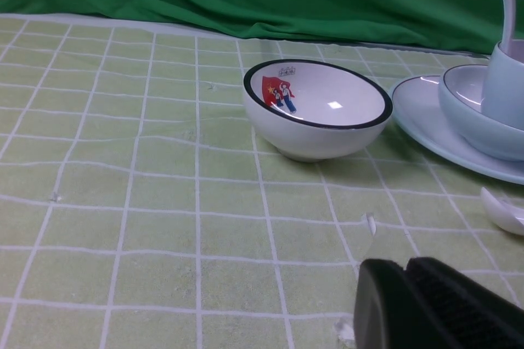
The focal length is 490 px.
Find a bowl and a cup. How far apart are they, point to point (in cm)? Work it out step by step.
Bowl: at (317, 107), depth ≈ 41.9 cm
Cup: at (520, 103), depth ≈ 38.1 cm
Difference across the image ≈ 14.6 cm
Depth difference = 41.9 − 38.1 = 3.8 cm
Distance = √(difference across the image² + depth difference²) = √(14.6² + 3.8²) = 15.1 cm
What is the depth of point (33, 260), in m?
0.285
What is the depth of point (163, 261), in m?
0.294
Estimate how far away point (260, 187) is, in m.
0.361
